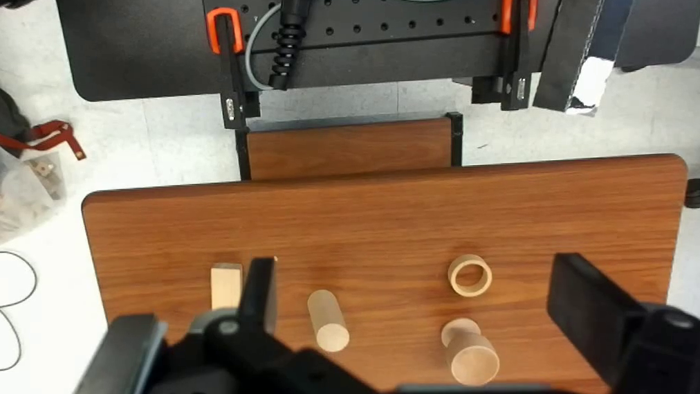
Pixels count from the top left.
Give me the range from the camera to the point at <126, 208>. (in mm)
It's roughly 508mm from the lens.
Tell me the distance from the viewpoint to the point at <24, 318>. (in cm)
Around 140.9cm.
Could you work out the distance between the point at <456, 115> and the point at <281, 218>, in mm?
It comes to 846mm.
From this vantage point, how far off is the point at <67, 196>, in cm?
Around 131.9cm.
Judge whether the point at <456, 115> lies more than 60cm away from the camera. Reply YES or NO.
YES
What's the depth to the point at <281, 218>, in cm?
Depth: 51.6cm.
